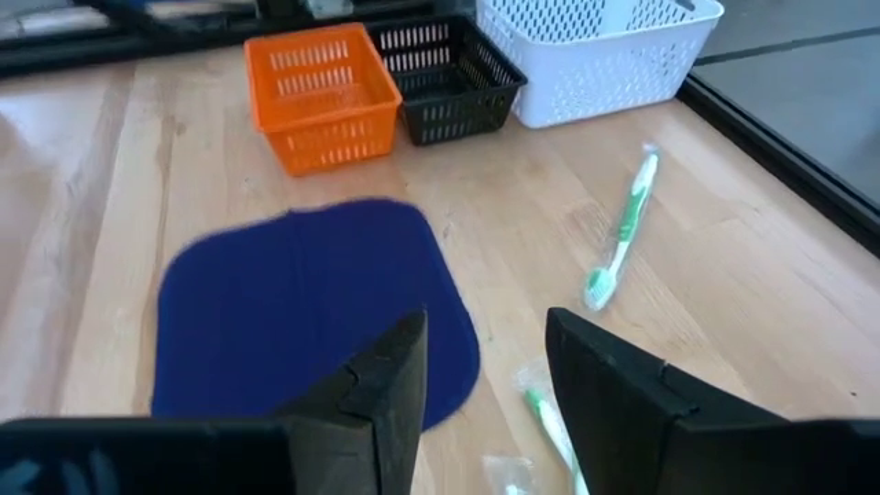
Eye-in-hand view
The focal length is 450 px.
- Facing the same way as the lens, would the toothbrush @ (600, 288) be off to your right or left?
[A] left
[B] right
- [B] right
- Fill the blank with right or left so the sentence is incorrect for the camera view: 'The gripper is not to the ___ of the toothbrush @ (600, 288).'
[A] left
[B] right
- [A] left
